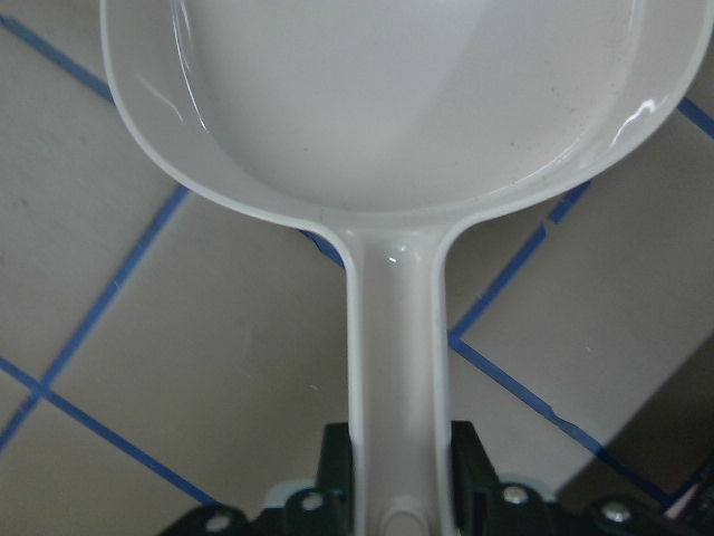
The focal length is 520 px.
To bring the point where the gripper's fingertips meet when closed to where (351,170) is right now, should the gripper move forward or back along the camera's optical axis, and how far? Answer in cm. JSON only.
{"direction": "forward", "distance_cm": 6.8}

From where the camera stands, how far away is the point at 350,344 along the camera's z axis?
0.156 metres

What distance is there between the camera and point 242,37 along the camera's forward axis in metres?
0.234

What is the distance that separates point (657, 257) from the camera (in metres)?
0.384

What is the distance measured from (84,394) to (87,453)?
0.183 ft

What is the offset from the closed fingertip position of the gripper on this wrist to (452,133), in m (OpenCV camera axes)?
(0.028, -0.116, 0.065)

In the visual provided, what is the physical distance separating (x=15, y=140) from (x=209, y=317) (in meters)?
0.197

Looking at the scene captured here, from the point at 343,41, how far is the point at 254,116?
0.170ft

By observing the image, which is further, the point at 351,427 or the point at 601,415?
the point at 601,415

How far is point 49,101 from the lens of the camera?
0.382m

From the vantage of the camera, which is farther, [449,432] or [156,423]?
[156,423]

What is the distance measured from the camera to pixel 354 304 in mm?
158

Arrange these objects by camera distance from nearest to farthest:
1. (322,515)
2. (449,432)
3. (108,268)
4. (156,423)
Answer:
(322,515), (449,432), (108,268), (156,423)

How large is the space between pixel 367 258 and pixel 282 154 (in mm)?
92

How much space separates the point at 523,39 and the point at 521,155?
0.168ft

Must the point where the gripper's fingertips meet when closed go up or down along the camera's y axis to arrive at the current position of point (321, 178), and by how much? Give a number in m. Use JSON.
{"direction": "up", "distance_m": 0.097}

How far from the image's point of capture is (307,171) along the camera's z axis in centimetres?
23.0

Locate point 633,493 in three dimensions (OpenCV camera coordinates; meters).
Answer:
(0.226, 0.186, 0.427)

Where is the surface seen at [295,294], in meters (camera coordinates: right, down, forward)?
(-0.050, 0.020, 0.405)

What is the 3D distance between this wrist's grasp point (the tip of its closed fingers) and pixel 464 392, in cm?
26.9

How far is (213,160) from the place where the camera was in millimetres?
222

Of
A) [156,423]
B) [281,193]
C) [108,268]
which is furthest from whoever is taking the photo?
[156,423]

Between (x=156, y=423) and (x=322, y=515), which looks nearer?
(x=322, y=515)

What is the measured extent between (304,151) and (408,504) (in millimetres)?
152

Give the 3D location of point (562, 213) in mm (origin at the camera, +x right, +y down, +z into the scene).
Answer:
(149, -40, 381)

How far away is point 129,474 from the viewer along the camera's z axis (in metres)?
0.450

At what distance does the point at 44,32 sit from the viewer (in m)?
0.372
